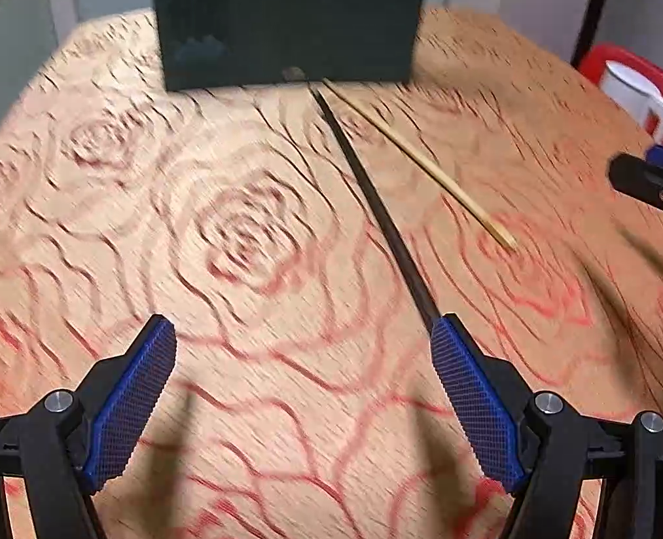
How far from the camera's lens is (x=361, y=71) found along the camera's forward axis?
0.30m

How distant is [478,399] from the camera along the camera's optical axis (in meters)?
0.09

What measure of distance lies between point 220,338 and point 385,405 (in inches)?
2.74

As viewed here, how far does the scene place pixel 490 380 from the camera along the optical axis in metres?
0.09

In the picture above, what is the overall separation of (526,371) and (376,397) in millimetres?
69

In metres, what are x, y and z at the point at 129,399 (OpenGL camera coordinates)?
(-0.046, -0.032, -0.083)

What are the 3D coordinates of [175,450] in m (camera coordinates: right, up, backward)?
(-0.053, -0.066, -0.126)

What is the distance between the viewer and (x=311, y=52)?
0.28m

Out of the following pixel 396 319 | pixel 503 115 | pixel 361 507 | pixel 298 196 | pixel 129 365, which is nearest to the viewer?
pixel 129 365

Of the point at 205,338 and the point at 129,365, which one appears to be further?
the point at 205,338

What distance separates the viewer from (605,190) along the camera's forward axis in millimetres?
254

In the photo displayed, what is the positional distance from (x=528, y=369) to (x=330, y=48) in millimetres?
259

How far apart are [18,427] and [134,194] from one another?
164mm

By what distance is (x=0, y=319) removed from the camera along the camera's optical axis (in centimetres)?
14.2

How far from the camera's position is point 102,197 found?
0.20m

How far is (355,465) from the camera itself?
0.13 metres

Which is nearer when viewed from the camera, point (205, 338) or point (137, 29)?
point (205, 338)

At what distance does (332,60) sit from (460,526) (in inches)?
12.16

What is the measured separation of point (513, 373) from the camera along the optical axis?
89 millimetres

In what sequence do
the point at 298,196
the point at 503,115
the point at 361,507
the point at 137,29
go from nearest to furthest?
1. the point at 361,507
2. the point at 298,196
3. the point at 503,115
4. the point at 137,29

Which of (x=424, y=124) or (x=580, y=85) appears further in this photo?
(x=580, y=85)

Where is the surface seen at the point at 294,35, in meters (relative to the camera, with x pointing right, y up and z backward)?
(-0.026, 0.172, -0.262)

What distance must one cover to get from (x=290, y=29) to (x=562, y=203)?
8.99 inches
